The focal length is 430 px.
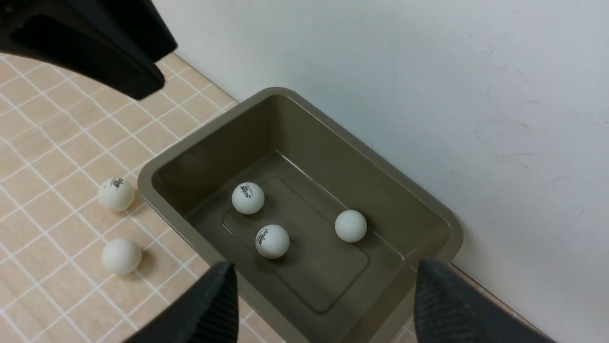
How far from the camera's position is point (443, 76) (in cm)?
40.2

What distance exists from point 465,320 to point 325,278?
44.3cm

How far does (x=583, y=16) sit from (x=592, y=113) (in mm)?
77

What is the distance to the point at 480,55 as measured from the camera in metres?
0.37

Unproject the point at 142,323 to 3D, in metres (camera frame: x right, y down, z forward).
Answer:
(-0.182, 0.153, 0.462)

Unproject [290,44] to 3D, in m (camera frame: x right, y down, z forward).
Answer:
(-0.027, -0.159, 0.510)

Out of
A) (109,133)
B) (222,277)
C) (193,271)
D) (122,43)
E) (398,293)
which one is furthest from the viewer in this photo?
(109,133)

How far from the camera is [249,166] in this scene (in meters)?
0.59

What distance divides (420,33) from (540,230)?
231 millimetres

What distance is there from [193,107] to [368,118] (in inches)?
10.88

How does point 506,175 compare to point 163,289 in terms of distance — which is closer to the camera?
point 506,175

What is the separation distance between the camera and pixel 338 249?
54.2 centimetres

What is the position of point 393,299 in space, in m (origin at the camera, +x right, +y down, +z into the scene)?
(0.084, 0.126, 0.455)

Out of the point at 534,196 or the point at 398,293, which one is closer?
the point at 534,196

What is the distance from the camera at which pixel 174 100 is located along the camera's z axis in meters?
0.64

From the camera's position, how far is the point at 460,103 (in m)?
0.41

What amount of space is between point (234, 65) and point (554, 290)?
0.49 m

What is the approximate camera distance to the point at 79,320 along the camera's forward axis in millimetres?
455

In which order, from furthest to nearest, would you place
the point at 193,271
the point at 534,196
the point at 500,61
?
the point at 193,271, the point at 534,196, the point at 500,61

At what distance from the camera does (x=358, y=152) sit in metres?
0.52

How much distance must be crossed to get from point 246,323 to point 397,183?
233 mm

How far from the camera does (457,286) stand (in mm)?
98

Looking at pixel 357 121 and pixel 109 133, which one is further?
pixel 109 133
